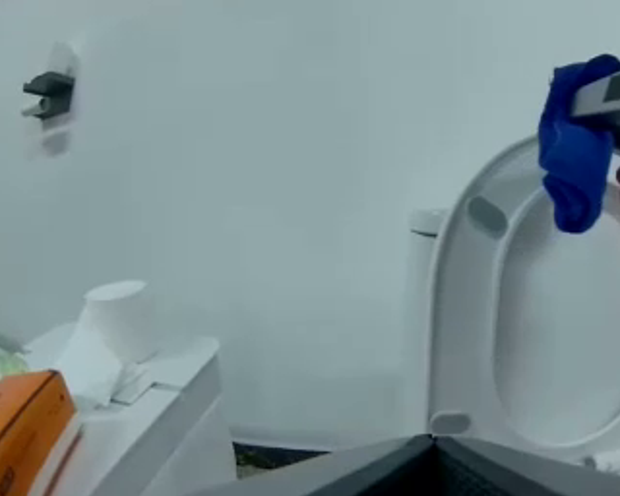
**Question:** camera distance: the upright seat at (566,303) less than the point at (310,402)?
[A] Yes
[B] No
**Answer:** [A]

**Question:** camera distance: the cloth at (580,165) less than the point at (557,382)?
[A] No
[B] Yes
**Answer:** [B]

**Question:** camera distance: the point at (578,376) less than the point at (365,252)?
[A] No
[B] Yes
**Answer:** [B]

